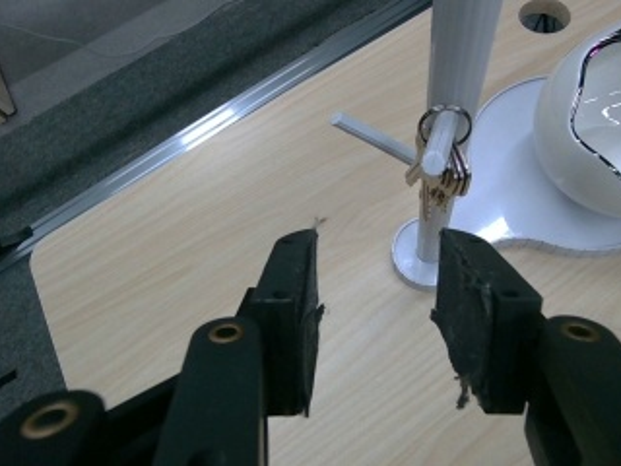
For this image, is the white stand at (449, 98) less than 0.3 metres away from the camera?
yep
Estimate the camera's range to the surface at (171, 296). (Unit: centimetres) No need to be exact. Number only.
37
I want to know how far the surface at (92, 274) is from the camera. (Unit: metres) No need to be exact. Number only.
0.39
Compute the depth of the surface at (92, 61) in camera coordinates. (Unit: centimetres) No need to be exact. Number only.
147
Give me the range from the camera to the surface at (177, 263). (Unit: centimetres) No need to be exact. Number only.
38
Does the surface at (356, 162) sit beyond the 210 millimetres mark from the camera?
yep
